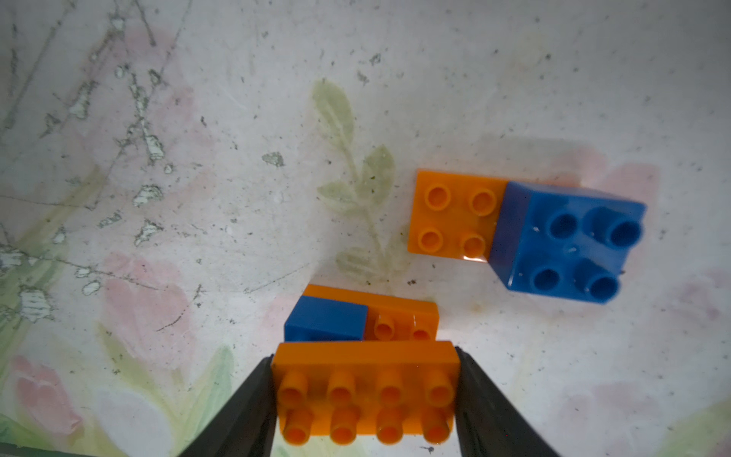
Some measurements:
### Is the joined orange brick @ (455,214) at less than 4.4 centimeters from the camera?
no

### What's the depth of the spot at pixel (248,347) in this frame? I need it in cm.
Approximately 14.5 centimeters.

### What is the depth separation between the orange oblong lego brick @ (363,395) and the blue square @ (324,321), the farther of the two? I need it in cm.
Depth difference is 2.1 centimeters.

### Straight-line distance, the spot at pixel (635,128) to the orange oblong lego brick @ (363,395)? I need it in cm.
Around 13.0 centimeters.

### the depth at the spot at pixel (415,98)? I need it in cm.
About 9.9 centimeters from the camera.

